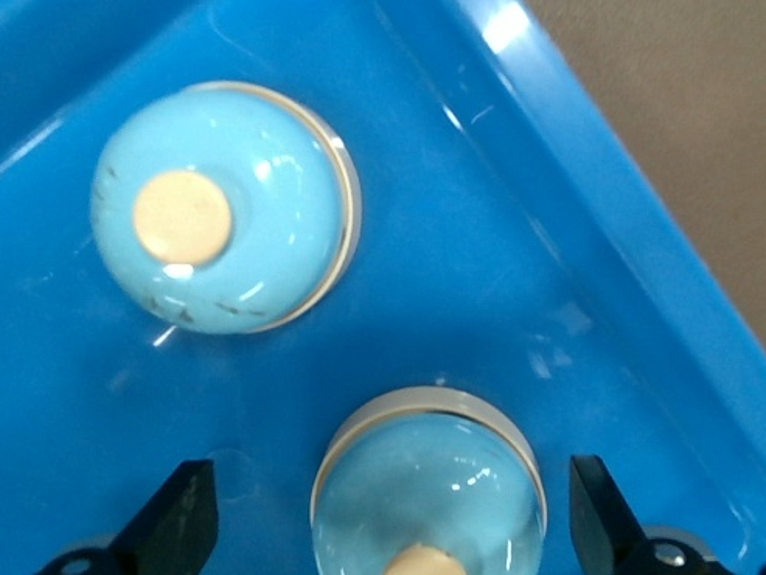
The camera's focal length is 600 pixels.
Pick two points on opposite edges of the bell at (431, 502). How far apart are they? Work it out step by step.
Actual size: about 6.0 cm
Endpoints: (311, 502), (546, 502)
Apparent size = 546 - 311 = 235 px
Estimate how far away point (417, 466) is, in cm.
14.1
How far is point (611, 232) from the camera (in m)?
0.133
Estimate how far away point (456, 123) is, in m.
0.161
